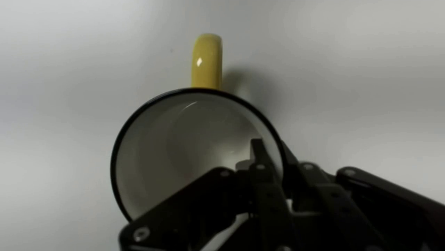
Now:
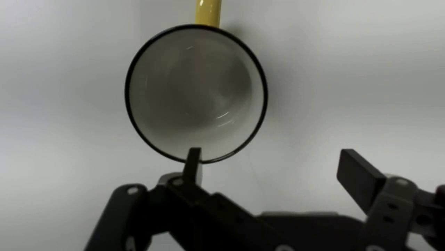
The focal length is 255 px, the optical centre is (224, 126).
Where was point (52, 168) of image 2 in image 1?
out of view
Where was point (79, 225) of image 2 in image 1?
out of view
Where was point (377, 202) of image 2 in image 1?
on the gripper
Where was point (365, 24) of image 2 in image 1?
out of view
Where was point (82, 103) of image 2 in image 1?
out of view
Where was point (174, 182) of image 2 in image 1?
on the gripper
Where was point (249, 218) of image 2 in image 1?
on the gripper
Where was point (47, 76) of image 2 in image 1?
out of view
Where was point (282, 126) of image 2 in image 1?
out of view
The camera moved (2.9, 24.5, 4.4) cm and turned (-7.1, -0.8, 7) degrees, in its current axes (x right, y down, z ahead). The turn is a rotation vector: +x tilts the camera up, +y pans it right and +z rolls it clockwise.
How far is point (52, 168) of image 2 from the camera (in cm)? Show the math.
In image 1: out of view, so can't triangulate
Depth ~ 30.1 cm
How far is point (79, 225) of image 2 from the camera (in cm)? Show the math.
In image 1: out of view, so can't triangulate
Depth ~ 32.7 cm
